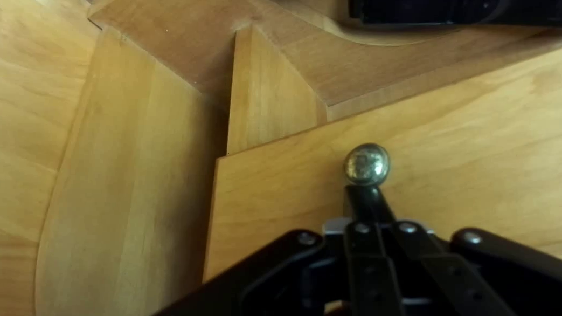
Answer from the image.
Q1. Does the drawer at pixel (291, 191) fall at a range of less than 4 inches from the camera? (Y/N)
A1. N

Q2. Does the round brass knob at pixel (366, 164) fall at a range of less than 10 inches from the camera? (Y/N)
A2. Y

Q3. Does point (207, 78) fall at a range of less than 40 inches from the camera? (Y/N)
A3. Y

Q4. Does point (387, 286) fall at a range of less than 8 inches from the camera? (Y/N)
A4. Y

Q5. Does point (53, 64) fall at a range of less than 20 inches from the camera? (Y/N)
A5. Y

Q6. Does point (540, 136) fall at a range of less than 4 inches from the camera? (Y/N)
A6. N

